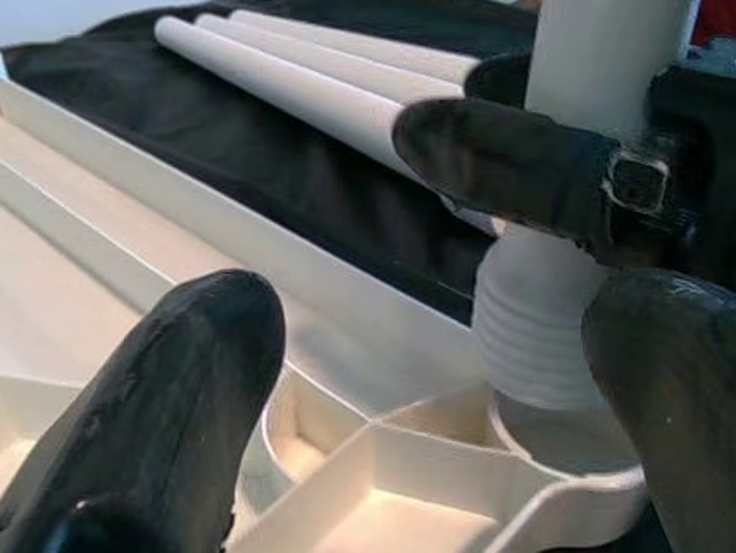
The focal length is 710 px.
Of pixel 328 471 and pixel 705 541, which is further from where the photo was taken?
pixel 328 471

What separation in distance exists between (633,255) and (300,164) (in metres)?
0.25

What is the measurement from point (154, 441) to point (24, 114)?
15.24 inches

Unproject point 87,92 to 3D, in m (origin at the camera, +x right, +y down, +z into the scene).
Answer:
(-0.189, -0.125, 0.469)

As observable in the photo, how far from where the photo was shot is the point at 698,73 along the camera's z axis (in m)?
0.14

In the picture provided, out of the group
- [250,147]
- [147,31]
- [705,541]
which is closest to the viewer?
[705,541]

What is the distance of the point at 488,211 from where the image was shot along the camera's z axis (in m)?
0.17

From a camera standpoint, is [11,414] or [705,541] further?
[11,414]

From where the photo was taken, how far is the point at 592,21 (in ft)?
0.48

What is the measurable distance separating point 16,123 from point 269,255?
216 millimetres

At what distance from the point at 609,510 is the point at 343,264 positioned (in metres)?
0.12

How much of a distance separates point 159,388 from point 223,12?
0.61 meters

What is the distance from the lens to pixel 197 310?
81 millimetres

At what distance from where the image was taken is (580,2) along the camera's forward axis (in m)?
0.15

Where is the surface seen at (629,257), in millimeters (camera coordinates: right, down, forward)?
(55, -4, 144)

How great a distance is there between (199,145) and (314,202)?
97mm

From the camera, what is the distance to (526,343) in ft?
0.64

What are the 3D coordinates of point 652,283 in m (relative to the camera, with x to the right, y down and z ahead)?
(0.036, 0.001, 0.086)

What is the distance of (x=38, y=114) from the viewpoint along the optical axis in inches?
15.04

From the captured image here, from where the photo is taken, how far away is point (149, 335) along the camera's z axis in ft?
0.24

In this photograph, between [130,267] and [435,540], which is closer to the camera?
[435,540]

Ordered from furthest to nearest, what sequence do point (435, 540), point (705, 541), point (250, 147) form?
point (250, 147) > point (435, 540) > point (705, 541)

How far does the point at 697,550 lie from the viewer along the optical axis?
2.92 inches
